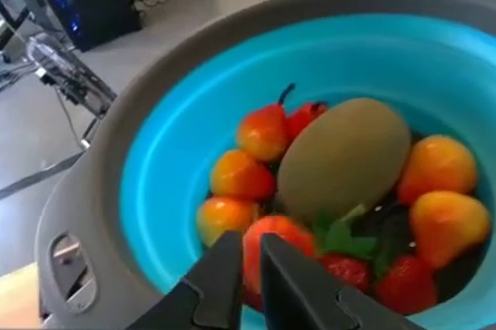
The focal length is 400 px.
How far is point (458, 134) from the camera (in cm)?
18.9
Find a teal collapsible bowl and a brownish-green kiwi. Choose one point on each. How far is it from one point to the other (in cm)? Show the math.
Teal collapsible bowl: pixel (469, 52), depth ≈ 17.7 cm
Brownish-green kiwi: pixel (344, 161), depth ≈ 18.0 cm
Difference in the image plane ≈ 7.4 cm
Depth difference = 18.0 - 17.7 = 0.3 cm
Straight-line distance = sqrt(difference in the image plane^2 + depth difference^2) = sqrt(7.4^2 + 0.3^2) = 7.4 cm
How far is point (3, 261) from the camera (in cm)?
167.4
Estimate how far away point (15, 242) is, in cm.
172.8
